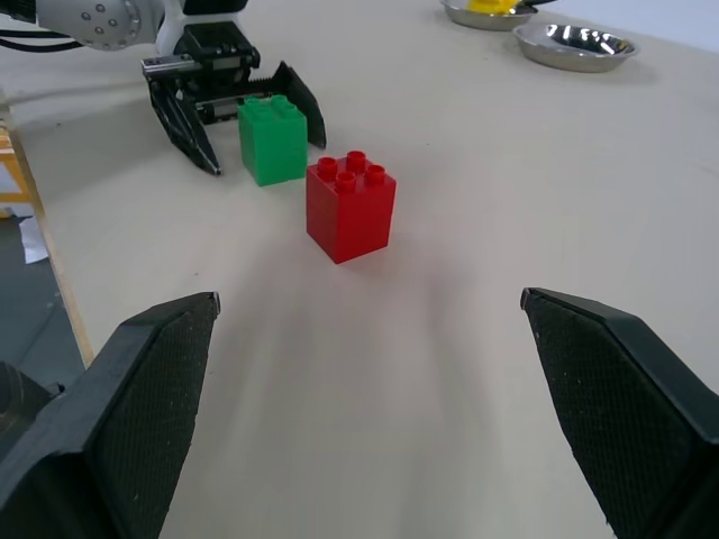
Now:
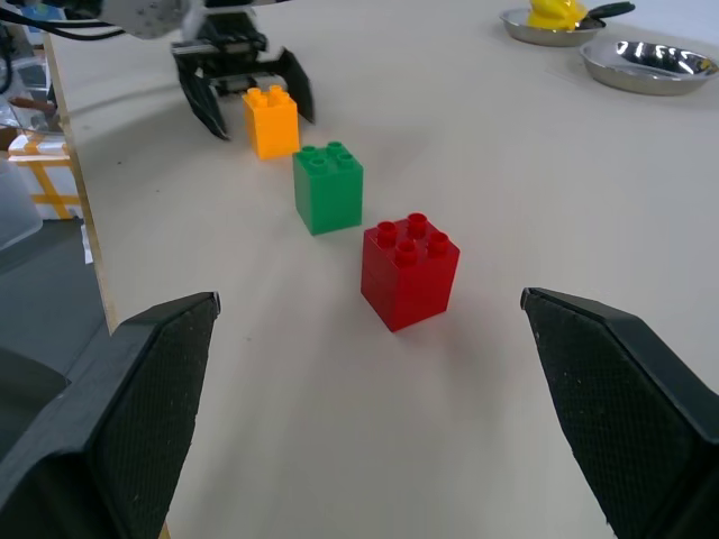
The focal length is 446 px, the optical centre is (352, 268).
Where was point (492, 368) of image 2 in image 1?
[430, 290]
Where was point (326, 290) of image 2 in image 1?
[272, 231]
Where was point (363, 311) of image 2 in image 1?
[308, 248]
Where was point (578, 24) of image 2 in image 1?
[512, 10]
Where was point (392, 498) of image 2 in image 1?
[336, 396]
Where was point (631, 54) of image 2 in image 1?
[560, 36]
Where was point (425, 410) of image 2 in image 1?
[367, 325]
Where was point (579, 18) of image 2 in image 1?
[513, 4]
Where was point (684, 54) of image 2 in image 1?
[606, 36]
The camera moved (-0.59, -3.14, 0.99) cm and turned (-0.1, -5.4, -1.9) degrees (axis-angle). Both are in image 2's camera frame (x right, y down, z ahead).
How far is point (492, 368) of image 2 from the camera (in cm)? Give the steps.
Match in image 1: (430, 290)
Lens distortion: small
Corrected for the turn = (430, 290) rotated by (0.1, 5.4, 1.9) degrees = (473, 293)
Disparity in y = 293 − 368 = -75 px
Pixels from centre = 293 − 268 = 25 px
Depth = (focal length × move down − pixels from centre × move ahead) ÷ disparity = (446 × (-3.14) − 25 × 0.99) ÷ (-75) = (-1400.44 − 24.75) ÷ (-75) = -1425.19 ÷ (-75) = 19.0 cm
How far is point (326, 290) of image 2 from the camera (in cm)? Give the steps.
Match in image 1: (272, 231)
Lens distortion: small
Corrected for the turn = (272, 231) rotated by (0.1, 5.4, 1.9) degrees = (316, 229)
Disparity in y = 229 − 290 = -61 px
Pixels from centre = 229 − 268 = -39 px
Depth = (focal length × move down − pixels from centre × move ahead) ÷ disparity = (446 × (-3.14) − (-39) × 0.99) ÷ (-61) = (-1400.44 − (-38.61)) ÷ (-61) = -1361.83 ÷ (-61) = 22.3 cm
